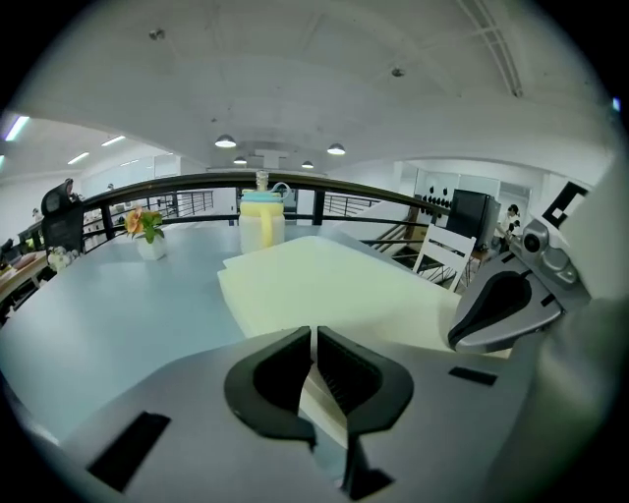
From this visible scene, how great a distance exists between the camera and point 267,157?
16.751 feet

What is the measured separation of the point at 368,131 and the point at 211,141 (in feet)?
16.340

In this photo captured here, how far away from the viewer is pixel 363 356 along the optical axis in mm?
62

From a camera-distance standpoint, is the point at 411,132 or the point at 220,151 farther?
the point at 220,151

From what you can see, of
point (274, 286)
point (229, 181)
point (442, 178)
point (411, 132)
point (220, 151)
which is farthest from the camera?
point (220, 151)

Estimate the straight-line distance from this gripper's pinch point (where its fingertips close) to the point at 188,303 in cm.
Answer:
22.6

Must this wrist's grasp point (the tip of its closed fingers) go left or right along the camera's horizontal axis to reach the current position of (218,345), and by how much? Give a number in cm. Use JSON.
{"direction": "left", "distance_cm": 12.1}

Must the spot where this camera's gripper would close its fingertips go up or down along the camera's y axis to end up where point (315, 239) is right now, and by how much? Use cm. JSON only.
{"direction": "up", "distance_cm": 8.2}

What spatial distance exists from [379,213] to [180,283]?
2.992 m

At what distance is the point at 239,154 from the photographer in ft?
15.544

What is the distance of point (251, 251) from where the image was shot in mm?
341

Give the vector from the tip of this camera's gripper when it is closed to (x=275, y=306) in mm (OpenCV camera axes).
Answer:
(-46, -1, 32)

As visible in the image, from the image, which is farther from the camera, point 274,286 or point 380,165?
point 380,165

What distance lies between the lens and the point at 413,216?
288.6cm

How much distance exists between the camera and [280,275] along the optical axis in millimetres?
176

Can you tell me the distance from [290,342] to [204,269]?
306 millimetres

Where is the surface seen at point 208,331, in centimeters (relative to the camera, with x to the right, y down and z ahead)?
(-13.6, 10.1, 15.5)

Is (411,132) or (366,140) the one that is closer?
(411,132)

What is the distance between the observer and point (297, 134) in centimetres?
401.4

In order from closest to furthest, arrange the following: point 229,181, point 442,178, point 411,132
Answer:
point 229,181 < point 411,132 < point 442,178

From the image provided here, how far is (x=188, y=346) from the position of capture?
12.8 centimetres

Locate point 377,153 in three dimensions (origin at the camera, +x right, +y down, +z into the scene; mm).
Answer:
(1885, -2968, 3699)

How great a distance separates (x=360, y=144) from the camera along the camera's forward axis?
3793 mm

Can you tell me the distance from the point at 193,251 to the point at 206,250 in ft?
0.133

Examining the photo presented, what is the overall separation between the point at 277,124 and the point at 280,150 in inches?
51.84

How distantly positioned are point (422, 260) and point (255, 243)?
4.065 ft

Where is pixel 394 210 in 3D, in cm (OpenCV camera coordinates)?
(165.8, -89.1, 277.4)
